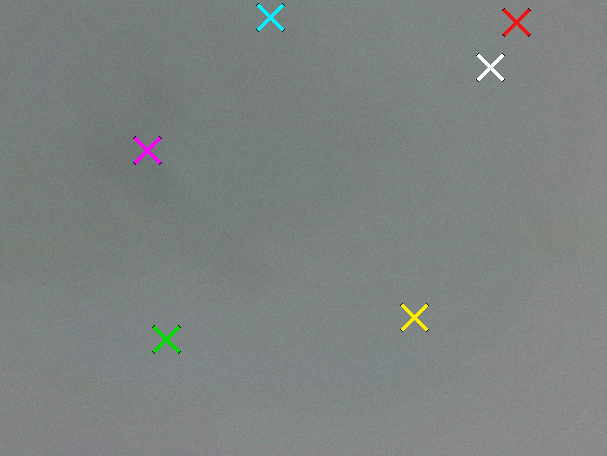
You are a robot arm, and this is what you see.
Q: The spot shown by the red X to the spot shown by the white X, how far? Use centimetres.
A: 2.5 centimeters
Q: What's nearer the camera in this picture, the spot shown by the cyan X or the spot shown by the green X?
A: the spot shown by the green X
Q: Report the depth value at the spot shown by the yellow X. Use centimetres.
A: 37.0 centimeters
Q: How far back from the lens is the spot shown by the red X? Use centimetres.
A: 43.6 centimeters
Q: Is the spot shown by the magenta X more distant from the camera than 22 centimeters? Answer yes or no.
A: yes
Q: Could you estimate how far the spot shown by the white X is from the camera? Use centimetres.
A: 42.3 centimeters
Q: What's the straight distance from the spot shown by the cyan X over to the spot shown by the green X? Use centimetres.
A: 13.3 centimeters
